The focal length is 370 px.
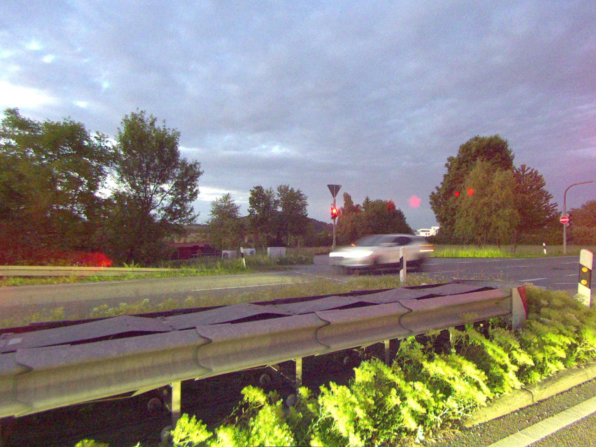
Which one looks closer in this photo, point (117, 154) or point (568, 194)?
point (117, 154)

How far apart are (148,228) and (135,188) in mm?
3510

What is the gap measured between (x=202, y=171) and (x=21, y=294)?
32.2 ft

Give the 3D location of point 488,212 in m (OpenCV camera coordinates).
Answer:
(18.23, -0.99, 35.67)

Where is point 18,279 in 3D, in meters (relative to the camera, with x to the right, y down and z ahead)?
(-9.19, 1.76, 11.79)

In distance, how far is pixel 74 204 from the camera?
49.9 ft

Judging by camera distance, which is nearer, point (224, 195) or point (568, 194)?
point (568, 194)

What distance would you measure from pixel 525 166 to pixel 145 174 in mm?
36561

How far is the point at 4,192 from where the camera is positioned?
14695 mm

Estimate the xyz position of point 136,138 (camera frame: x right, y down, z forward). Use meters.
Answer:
(-6.99, -3.51, 15.69)

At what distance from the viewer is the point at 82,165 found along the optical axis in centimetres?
1386

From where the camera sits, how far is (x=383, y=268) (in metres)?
15.1

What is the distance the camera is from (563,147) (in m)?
4.41

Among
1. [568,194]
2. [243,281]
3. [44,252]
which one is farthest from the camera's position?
[568,194]

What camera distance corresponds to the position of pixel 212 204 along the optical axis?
245 feet

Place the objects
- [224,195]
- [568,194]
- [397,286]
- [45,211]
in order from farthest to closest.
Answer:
[224,195], [568,194], [45,211], [397,286]

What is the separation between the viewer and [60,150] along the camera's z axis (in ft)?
52.7

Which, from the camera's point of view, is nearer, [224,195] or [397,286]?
[397,286]

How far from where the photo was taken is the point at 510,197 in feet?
111

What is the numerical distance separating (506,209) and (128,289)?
32.0 meters

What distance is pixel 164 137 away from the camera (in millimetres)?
16428

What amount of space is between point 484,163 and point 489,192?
262 centimetres

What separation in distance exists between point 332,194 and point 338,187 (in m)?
0.69
